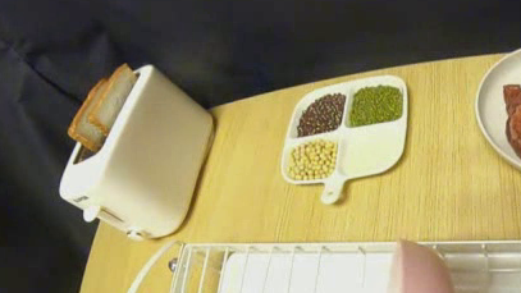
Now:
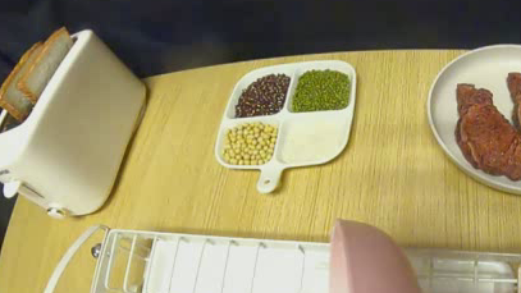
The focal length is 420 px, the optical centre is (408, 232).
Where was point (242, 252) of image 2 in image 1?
[307, 258]
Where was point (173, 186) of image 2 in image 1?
[244, 203]
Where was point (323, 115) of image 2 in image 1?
[379, 128]
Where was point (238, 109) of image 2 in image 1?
[300, 129]
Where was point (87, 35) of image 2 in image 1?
[149, 69]
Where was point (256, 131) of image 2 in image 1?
[318, 147]
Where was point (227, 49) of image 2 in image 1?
[283, 74]
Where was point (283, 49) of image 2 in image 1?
[335, 69]
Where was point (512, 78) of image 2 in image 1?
out of view
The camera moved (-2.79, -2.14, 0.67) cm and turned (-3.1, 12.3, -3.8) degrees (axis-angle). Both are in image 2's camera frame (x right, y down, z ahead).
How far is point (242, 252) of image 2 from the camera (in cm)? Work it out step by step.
In image 1: (307, 258)
Lens distortion: too large to triangulate
Depth by eye ≈ 36.5 cm
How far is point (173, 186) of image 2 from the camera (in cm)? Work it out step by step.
In image 1: (244, 203)
Lens distortion: too large to triangulate
Depth by eye ≈ 41.1 cm
